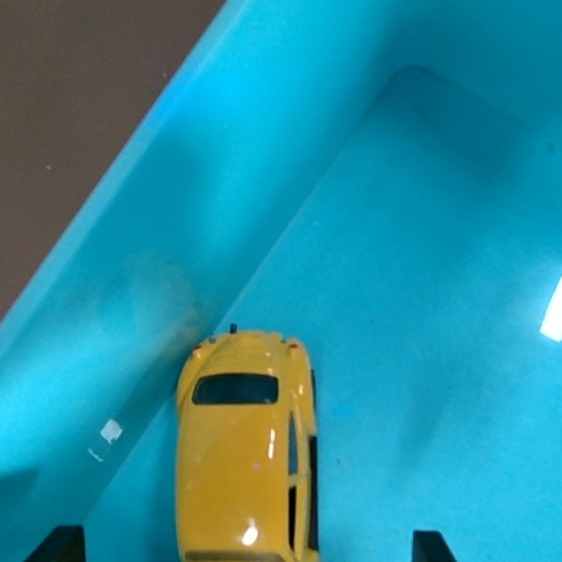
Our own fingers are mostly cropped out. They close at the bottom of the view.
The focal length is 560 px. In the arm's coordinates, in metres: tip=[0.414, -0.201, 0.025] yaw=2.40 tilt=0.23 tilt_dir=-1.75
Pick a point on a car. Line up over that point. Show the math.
Car: pixel (247, 496)
Spot straight below the gripper: (253, 542)
Gap right in the picture ≈ -0.002 m
Gap up in the picture ≈ 0.014 m
Picture right, in the arm's axes = (cos(yaw), sin(yaw)) = (cos(2.40), sin(2.40)) = (-0.737, 0.675)
Picture up, in the arm's axes = (-sin(yaw), cos(yaw)) = (-0.675, -0.737)
Move = gap right × picture right + gap up × picture up = -0.002 × (-0.737, 0.675) + 0.014 × (-0.675, -0.737) = (-0.008, -0.012) m
Goal = tip + move = (0.414, -0.201) + (-0.008, -0.012) = (0.406, -0.213) m
Length of the move = √((-0.008)² + (-0.012)²) = 0.014 m
Lined up before the move (within 0.02 m)? 0.014 < 0.02, so yes
